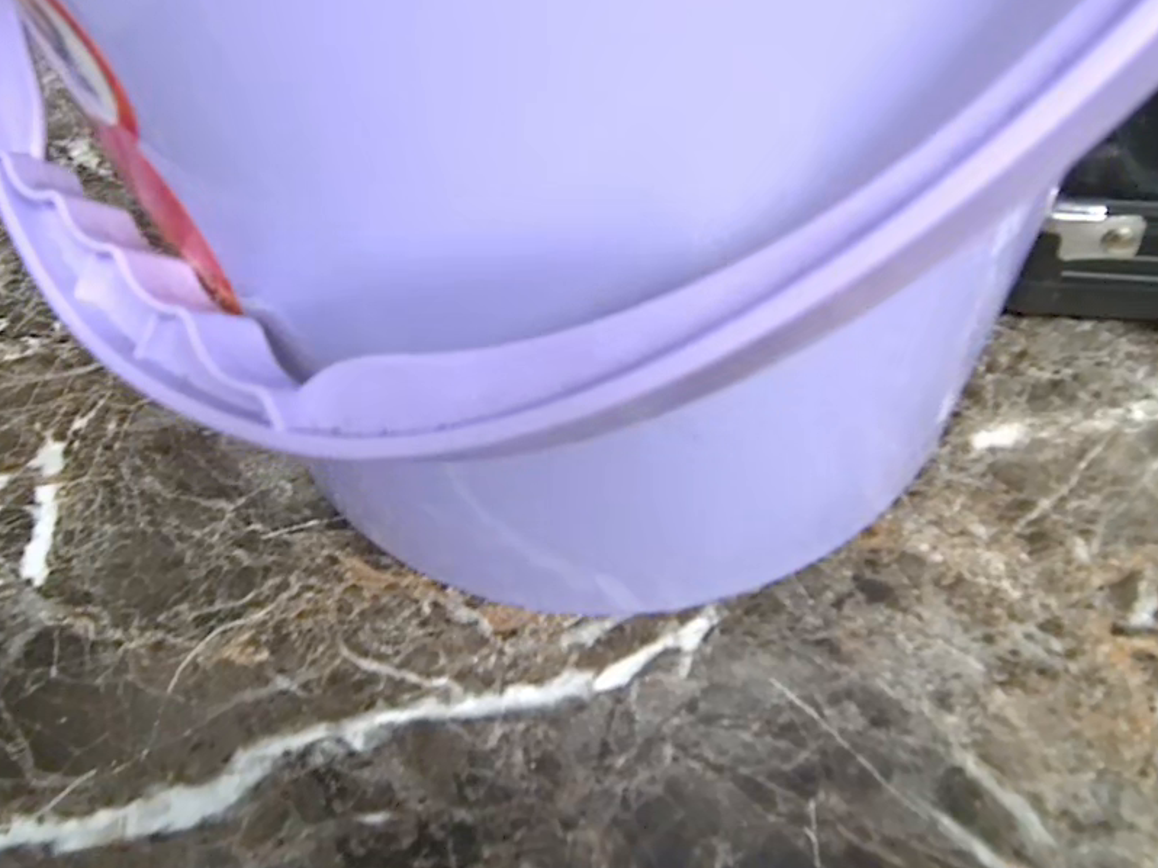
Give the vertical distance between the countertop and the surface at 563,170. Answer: 0.113 m
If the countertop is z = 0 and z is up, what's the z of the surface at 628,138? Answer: 0.116 m
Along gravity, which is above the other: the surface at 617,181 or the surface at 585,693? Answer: The surface at 617,181
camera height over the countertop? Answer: 0.170 m
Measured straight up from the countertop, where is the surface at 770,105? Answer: 0.117 m
